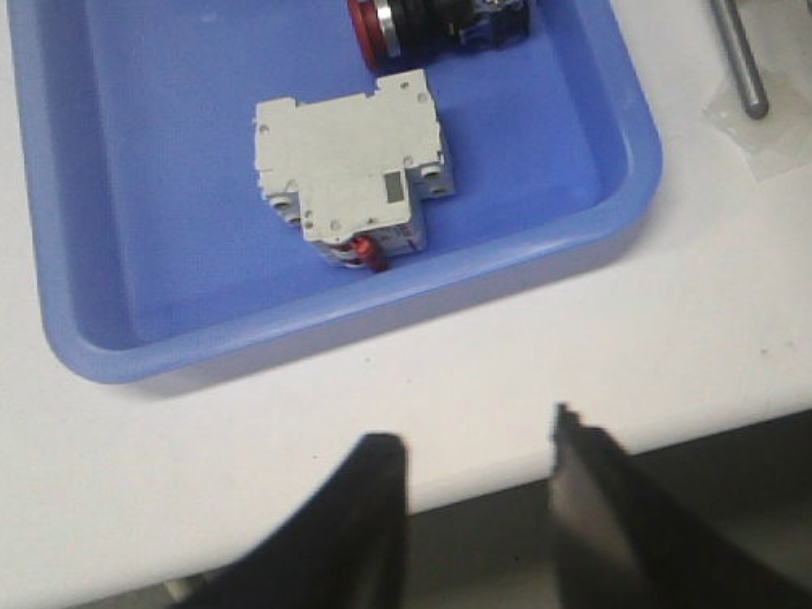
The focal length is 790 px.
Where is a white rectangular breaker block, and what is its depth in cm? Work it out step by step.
Position in the image: (351, 173)
Edges: (263, 196), (449, 156)
Size in the image = √((449 − 263)² + (196 − 156)²) = 190 px
Physical size ≈ 7.5 cm
Depth = focal length × physical size ÷ size in the image = 790 × 7.5 ÷ 190 = 31.2 cm
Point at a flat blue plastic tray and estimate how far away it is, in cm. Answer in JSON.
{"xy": [155, 173], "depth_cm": 36.4}
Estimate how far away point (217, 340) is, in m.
0.31
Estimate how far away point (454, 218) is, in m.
0.34
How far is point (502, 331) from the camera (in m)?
0.33
